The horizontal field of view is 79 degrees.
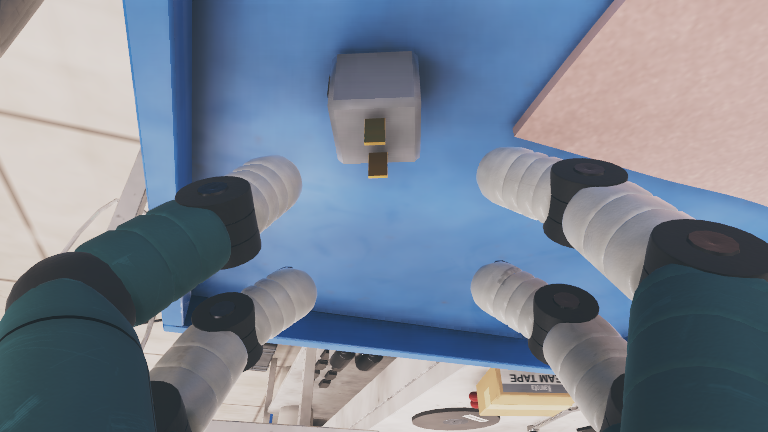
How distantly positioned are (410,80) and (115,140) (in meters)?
1.567

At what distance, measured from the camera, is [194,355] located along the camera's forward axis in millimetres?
109

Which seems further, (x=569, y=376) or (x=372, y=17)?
(x=372, y=17)

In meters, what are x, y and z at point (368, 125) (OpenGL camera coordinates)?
(-0.005, 0.027, -0.140)

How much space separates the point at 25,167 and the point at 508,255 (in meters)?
1.814

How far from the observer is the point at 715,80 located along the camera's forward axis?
0.511ft

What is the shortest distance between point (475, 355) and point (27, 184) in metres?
1.844

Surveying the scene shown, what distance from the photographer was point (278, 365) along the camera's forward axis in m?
3.251

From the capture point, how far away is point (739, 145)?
0.594 feet

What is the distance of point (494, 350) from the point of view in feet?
1.142

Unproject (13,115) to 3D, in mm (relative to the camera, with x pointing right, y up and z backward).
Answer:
(-1082, 293, -1365)

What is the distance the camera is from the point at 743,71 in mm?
153

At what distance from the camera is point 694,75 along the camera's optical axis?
15.4 cm

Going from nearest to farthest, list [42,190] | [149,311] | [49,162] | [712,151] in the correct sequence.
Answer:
[149,311] < [712,151] < [49,162] < [42,190]

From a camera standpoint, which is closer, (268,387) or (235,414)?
(268,387)

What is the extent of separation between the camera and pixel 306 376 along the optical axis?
5.660 feet

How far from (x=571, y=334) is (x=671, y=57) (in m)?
0.098

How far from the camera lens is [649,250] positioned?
0.078 meters

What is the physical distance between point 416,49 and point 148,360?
140.14 inches

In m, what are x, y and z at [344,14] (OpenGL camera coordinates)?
(-0.012, 0.061, -0.142)

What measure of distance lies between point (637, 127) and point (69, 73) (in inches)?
57.53

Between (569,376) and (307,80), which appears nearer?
(569,376)

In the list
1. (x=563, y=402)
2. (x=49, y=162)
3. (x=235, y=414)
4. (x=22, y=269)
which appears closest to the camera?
(x=563, y=402)
